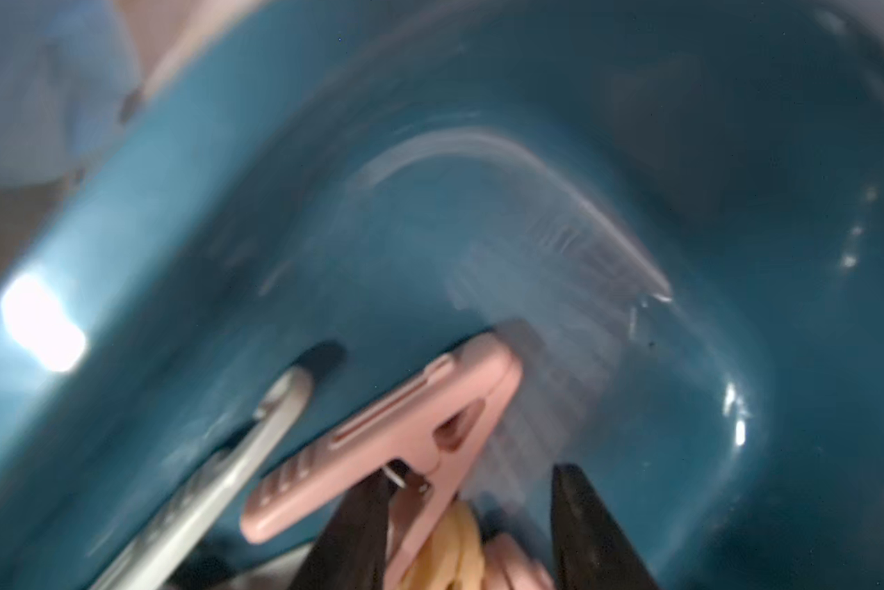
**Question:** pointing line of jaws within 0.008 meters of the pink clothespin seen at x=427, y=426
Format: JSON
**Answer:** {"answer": false}

